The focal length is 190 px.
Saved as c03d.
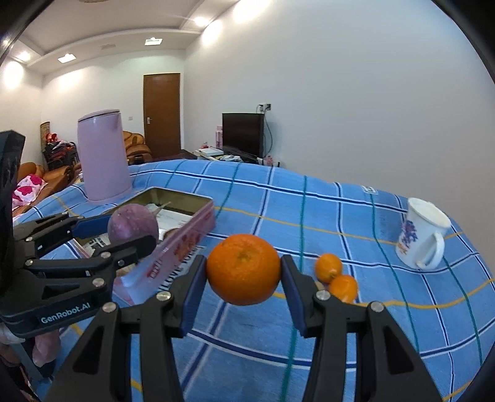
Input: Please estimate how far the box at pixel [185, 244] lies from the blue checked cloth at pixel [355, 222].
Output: about 0.31 m
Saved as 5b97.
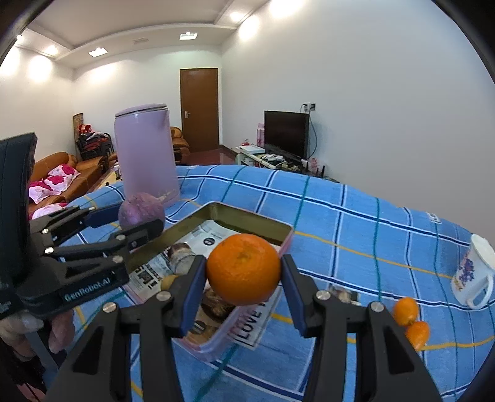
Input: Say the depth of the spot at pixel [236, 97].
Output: about 3.09 m
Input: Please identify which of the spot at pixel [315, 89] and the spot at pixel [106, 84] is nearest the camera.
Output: the spot at pixel [315, 89]
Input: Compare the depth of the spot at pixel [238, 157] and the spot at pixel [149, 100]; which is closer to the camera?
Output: the spot at pixel [238, 157]
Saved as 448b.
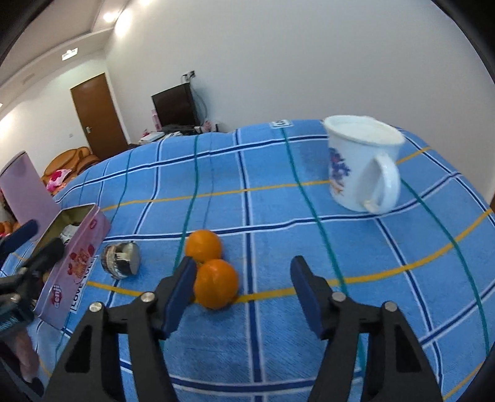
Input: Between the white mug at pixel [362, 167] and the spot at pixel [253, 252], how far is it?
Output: about 0.14 m
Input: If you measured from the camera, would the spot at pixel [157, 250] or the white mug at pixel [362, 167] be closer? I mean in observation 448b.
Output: the white mug at pixel [362, 167]
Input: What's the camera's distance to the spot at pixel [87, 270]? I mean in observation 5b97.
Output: about 0.08 m
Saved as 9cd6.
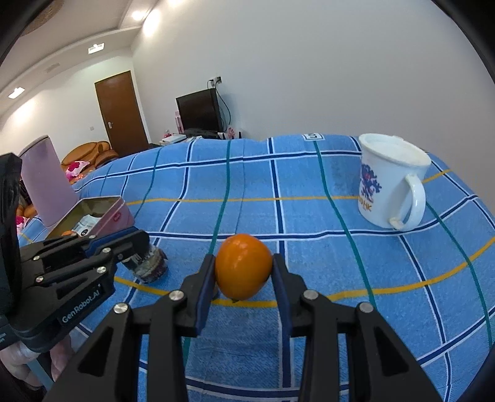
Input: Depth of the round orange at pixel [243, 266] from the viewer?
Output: about 0.10 m
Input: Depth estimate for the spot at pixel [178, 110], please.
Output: about 2.11 m
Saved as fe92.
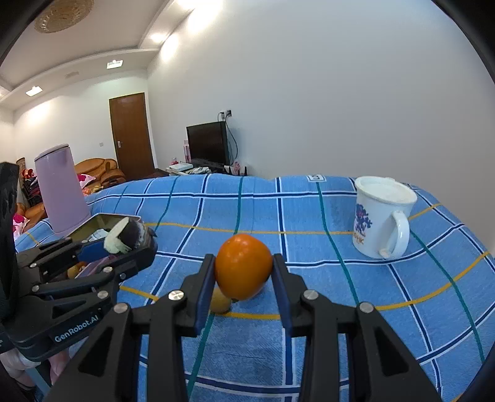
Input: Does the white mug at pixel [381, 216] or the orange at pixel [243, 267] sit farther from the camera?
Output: the white mug
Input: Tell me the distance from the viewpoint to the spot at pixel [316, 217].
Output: about 0.32 m
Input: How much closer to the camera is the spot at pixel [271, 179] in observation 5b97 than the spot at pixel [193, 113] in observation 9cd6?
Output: 1.43 m
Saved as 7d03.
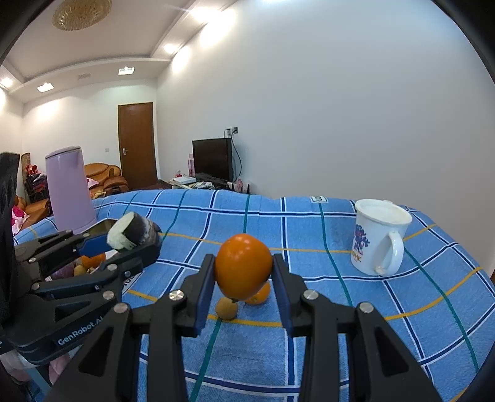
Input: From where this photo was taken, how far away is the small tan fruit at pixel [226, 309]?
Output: about 0.18 m
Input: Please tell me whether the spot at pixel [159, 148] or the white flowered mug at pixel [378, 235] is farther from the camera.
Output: the spot at pixel [159, 148]
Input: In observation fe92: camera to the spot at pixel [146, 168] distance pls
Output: about 4.13 m
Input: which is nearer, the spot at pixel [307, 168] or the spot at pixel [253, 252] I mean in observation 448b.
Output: the spot at pixel [253, 252]
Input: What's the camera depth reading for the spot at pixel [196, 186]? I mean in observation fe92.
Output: about 0.39 m
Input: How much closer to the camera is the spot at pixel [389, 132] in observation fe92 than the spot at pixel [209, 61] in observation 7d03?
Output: 1.10 m
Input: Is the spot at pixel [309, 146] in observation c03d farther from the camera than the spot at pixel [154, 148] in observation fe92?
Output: no
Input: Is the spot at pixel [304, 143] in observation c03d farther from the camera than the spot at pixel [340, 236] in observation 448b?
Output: yes
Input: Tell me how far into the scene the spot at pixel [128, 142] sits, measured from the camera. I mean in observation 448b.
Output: about 3.70 m
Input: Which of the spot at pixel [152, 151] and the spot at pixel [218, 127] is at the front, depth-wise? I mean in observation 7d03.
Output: the spot at pixel [218, 127]
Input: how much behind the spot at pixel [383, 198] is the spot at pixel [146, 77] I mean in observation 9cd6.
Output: about 2.39 m
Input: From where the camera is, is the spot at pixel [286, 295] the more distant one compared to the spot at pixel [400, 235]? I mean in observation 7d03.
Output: no
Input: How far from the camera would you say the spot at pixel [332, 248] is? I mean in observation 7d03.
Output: about 0.31 m
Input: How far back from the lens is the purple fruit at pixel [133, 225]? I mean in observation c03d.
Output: about 0.13 m
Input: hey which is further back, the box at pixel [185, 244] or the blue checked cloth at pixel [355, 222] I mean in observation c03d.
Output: the blue checked cloth
